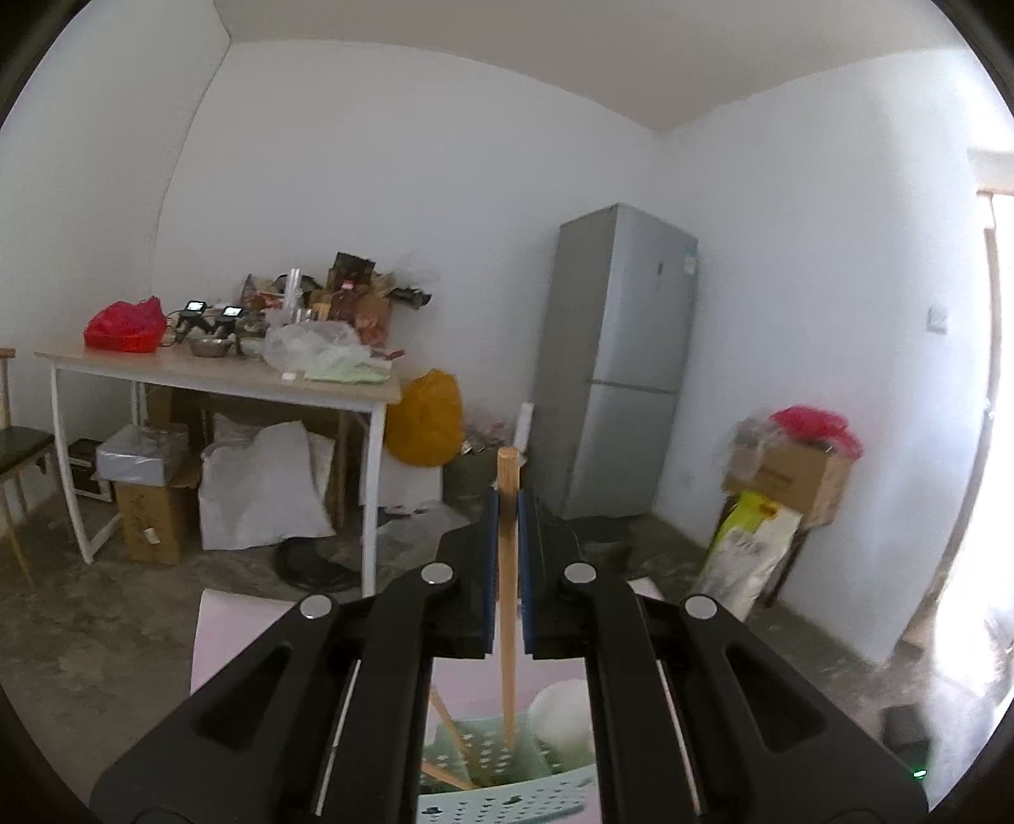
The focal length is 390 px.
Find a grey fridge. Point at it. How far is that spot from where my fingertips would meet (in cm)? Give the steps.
Where the fingertips would meet: at (508, 503), depth ≈ 13.1 cm
Grey fridge: at (622, 362), depth ≈ 191.8 cm
Ahead = object depth - fingertip depth = 191.8 - 13.1 = 178.7 cm
Right of the fingertips ≈ 57.4 cm
Down from the fingertips ≈ -23.8 cm
Distance = √(ahead² + right² + down²) = √(178.7² + 57.4² + (-23.8)²) = 189.2 cm
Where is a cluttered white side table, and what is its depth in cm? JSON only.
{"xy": [222, 374], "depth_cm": 73.0}
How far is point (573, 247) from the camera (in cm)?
219.3
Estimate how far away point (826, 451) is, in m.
1.033
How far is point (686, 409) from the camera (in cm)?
216.2
